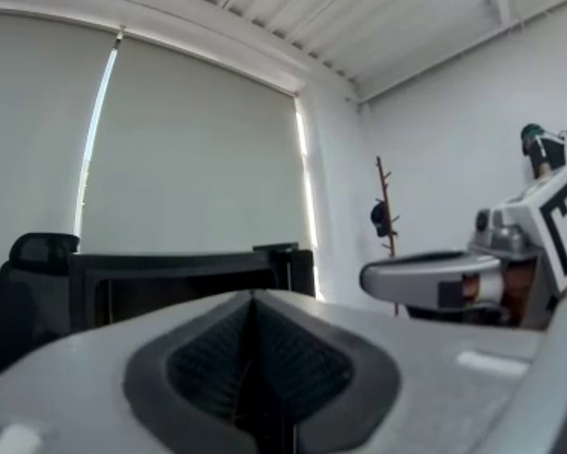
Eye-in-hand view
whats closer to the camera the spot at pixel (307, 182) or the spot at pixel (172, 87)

the spot at pixel (172, 87)

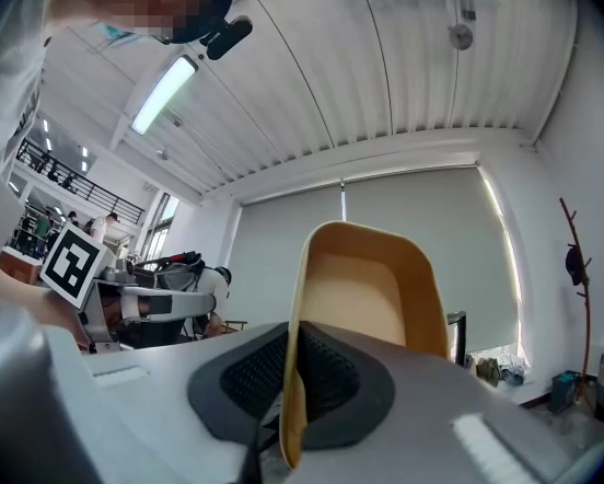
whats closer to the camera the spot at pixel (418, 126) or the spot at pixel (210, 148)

the spot at pixel (418, 126)

